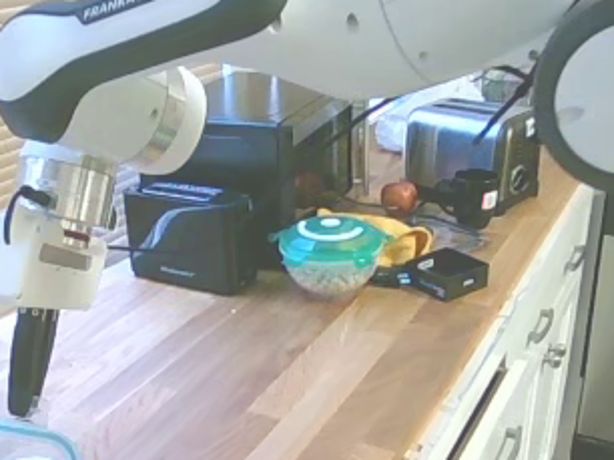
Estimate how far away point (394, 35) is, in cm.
45.9
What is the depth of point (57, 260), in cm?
68.5
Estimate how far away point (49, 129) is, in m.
0.563
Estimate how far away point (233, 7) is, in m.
0.469
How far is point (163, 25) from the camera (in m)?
0.494
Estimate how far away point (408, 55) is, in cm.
46.6
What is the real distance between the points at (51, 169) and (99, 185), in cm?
4.4
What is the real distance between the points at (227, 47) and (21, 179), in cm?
26.6
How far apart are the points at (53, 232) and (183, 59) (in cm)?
22.0
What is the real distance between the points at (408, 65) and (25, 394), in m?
0.435
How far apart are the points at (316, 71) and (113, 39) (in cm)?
13.4
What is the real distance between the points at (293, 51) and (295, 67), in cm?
1.4
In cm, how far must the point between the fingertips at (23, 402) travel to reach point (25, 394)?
1.4
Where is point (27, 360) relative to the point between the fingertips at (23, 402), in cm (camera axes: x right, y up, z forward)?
0.8, 3.9, -1.7
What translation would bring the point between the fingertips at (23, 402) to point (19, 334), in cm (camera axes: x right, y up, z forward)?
0.2, 6.2, -2.0
